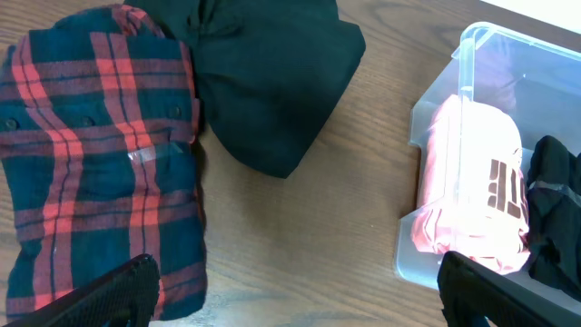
Seen from the wrist camera, the plaid shirt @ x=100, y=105 is offset from the fingertips by 176 mm to the left.
Depth aside, aligning with the container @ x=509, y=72 needs a move of 241 mm to the right and 22 mm up.
Measured from the camera, the container is 323 mm away.
The plaid shirt sits 268 mm from the camera.
